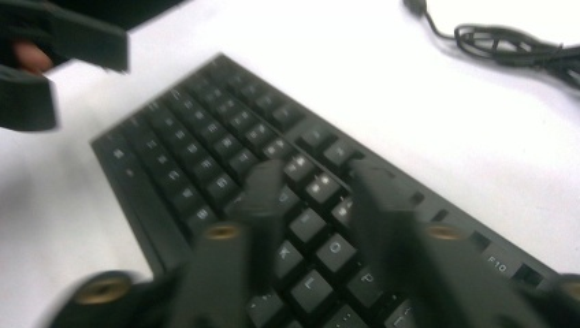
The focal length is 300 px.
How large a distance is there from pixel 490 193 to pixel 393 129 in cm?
6.6

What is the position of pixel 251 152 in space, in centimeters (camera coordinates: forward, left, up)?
(18.4, 2.4, 0.7)

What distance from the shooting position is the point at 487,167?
0.165 meters

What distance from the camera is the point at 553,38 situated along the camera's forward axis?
21.4cm

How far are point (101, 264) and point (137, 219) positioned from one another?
0.037 m

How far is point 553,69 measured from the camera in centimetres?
18.9

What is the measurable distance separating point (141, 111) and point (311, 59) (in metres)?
0.145

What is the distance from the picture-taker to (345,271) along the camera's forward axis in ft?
0.415

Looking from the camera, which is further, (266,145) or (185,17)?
(185,17)

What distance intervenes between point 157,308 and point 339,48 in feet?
0.818

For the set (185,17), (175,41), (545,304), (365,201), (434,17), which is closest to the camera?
(545,304)

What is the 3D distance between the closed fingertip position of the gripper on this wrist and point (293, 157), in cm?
5.7

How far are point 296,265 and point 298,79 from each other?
0.525 feet

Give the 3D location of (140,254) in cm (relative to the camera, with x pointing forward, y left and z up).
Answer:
(17.6, 8.9, -5.4)

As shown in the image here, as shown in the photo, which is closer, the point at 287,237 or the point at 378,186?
the point at 378,186

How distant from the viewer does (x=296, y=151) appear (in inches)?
6.70

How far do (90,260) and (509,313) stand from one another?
208 millimetres

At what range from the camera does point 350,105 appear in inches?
8.45

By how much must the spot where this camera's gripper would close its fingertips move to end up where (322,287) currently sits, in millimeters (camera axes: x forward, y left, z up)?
(12, -5, -45)

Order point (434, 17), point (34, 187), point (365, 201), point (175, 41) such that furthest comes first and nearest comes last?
1. point (175, 41)
2. point (434, 17)
3. point (34, 187)
4. point (365, 201)

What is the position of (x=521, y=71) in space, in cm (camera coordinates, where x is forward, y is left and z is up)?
(20.1, -15.8, 6.3)

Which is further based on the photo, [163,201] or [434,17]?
[434,17]

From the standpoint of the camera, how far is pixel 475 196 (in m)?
0.157

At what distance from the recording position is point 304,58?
0.853 ft

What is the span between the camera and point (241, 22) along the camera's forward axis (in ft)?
1.054

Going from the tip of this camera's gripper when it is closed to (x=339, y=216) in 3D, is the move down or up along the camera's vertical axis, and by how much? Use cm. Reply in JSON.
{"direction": "down", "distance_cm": 1.8}

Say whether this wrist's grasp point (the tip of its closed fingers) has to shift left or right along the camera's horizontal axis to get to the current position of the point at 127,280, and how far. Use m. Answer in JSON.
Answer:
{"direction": "left", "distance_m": 0.040}
